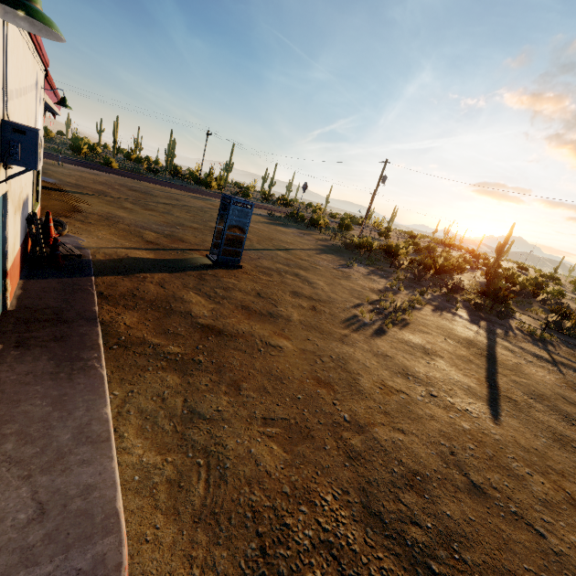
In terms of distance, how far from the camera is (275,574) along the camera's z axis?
280cm

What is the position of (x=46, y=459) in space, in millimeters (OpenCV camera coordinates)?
(-2627, 1860, 3179)

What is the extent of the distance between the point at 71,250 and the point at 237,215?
214 inches

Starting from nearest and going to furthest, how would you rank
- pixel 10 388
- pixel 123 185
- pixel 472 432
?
pixel 10 388, pixel 472 432, pixel 123 185

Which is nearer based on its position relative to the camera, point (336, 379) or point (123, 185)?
point (336, 379)

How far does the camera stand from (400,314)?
11837mm

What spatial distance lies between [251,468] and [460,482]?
331 cm

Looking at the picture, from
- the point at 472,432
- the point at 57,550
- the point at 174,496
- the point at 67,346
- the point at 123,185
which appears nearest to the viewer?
the point at 57,550

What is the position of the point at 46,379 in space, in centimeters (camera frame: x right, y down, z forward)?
(-344, 130, 416)

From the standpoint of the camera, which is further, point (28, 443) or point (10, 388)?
point (10, 388)

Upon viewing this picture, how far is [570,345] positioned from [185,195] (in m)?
32.0

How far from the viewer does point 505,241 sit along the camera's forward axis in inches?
1799

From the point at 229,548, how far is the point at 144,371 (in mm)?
3013

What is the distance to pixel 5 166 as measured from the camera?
3969mm

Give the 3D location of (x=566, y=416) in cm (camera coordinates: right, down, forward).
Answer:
(757, 349, 796)

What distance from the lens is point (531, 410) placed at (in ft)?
25.0

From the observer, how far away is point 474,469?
4889 millimetres

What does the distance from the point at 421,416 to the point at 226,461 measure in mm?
4133

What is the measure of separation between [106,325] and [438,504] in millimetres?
6367

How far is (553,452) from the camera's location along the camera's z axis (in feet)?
20.1

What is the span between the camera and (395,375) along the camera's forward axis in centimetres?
733

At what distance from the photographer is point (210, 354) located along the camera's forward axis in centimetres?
591

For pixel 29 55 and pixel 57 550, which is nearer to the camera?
pixel 57 550
